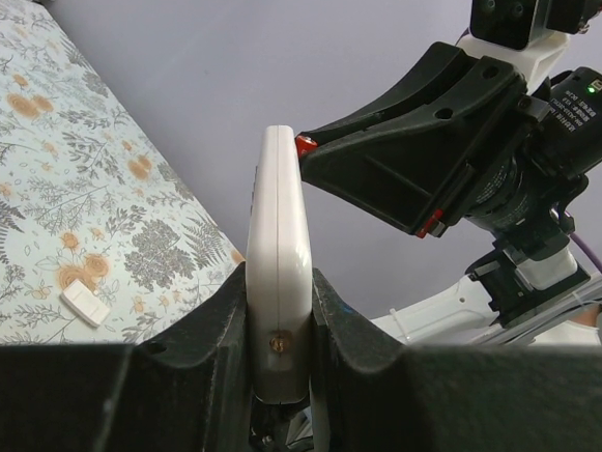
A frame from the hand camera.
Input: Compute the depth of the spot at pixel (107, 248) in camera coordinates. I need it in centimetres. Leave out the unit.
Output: 47.9
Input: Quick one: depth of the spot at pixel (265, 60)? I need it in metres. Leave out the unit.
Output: 0.737
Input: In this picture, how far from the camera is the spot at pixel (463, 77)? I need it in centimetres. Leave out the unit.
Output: 21.7
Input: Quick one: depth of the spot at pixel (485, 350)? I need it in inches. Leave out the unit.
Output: 1.4
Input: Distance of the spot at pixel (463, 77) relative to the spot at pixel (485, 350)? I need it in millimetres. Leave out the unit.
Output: 215
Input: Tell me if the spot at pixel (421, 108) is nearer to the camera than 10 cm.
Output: No
